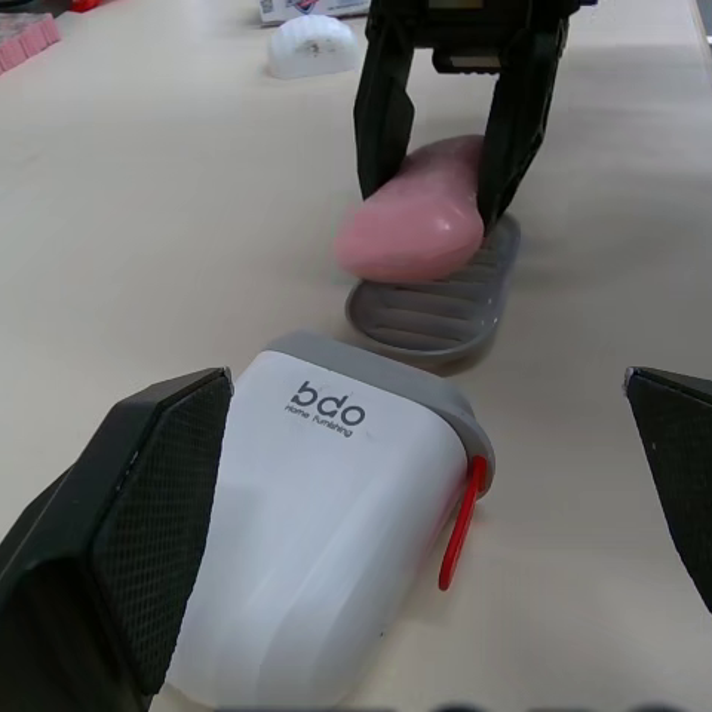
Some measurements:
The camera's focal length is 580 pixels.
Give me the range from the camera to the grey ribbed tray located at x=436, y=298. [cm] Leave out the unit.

20.1

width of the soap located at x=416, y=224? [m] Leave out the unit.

0.036

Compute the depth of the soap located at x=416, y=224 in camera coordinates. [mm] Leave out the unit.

166

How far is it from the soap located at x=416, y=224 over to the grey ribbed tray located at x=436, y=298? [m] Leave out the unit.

0.040

